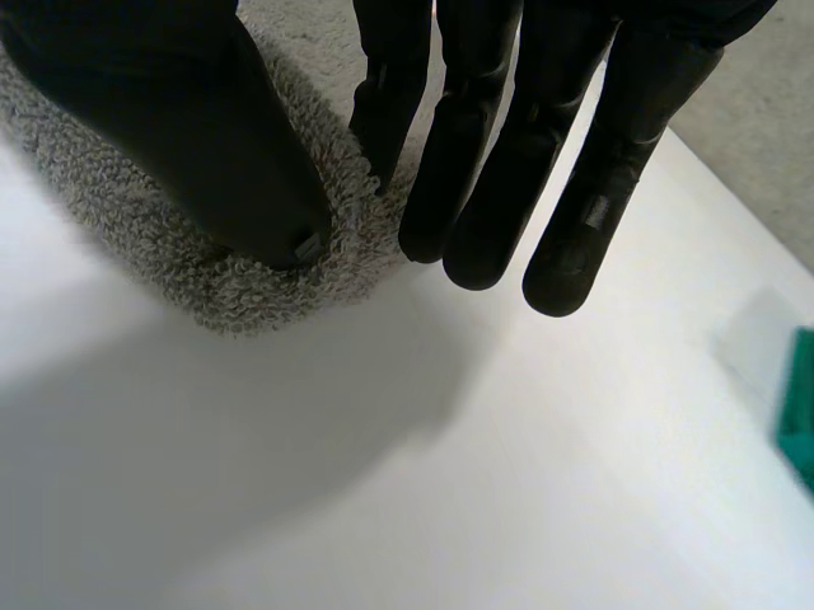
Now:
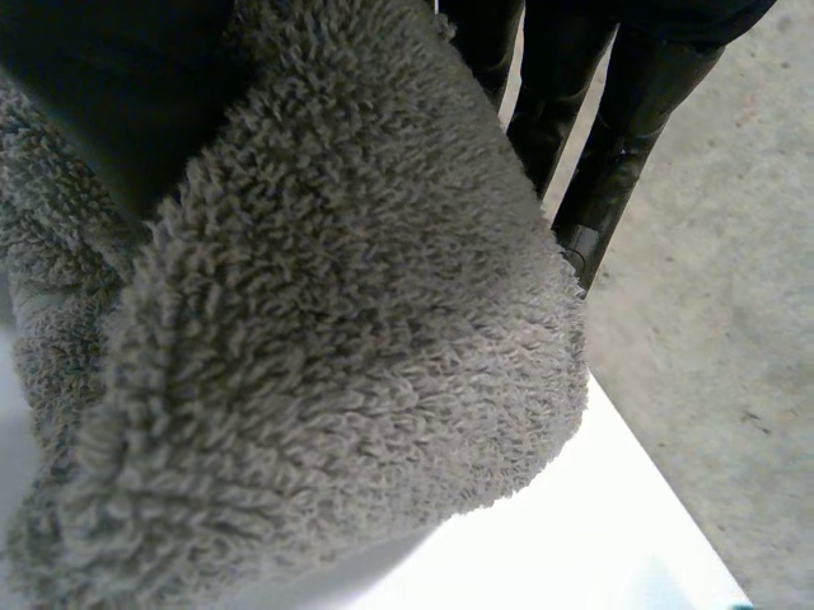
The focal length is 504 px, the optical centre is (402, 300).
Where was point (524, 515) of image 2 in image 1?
[658, 258]
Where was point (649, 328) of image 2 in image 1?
[758, 100]
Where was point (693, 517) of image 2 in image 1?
[810, 270]
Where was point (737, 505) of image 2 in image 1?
out of view
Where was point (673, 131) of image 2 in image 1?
out of view
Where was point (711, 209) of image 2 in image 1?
out of view
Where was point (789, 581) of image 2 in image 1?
out of view
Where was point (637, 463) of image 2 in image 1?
[751, 229]
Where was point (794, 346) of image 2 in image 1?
out of view
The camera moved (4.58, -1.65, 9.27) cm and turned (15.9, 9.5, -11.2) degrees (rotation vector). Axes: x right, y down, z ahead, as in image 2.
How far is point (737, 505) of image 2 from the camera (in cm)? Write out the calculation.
In image 1: out of view, so can't triangulate
Depth ~ 50.7 cm
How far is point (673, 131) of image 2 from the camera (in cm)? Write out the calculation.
In image 1: out of view, so can't triangulate
Depth ~ 53.8 cm
